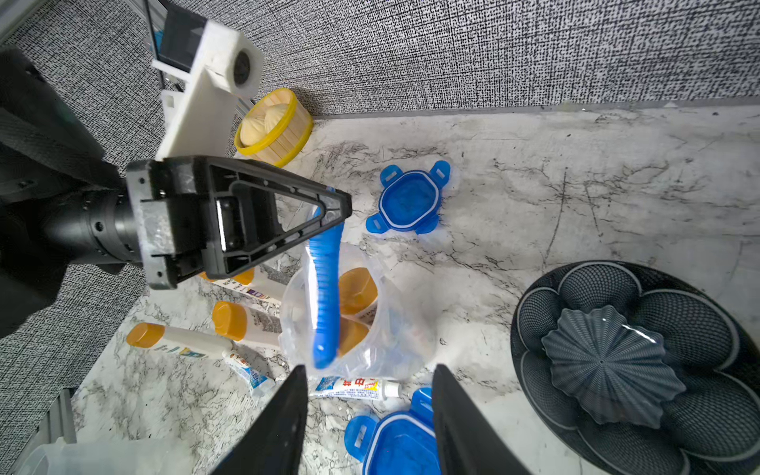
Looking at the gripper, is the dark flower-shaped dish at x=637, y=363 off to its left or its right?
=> Right
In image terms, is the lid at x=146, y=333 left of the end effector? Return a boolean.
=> True
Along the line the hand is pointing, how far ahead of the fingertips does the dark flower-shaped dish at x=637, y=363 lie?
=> 6.5 centimetres
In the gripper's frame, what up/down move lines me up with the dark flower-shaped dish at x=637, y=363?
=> Down 7.1 centimetres
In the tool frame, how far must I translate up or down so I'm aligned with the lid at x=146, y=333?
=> Down 14.9 centimetres
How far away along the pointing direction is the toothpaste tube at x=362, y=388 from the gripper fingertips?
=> 11.1 centimetres
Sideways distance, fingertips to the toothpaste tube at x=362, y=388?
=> Left 0.9 centimetres
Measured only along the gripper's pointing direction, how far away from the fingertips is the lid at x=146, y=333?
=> 15.9 centimetres
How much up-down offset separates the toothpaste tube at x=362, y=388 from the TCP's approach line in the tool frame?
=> Down 16.6 centimetres
